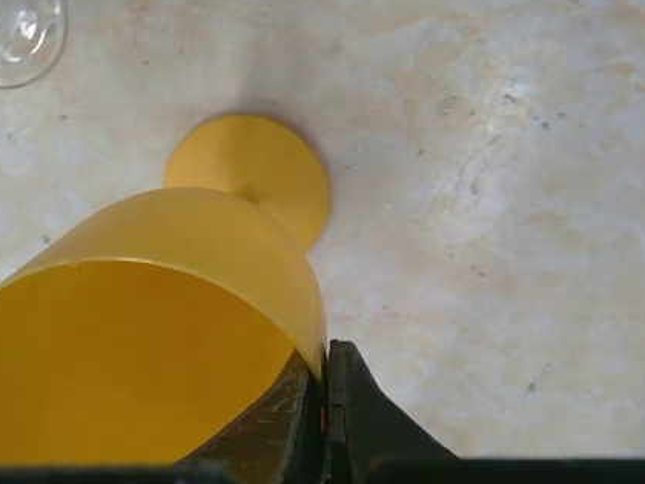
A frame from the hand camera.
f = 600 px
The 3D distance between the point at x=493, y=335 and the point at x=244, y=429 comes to 239 mm.
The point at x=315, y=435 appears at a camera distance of 86 mm.
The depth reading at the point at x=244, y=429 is 88 mm.
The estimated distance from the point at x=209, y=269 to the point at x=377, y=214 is 175 mm.
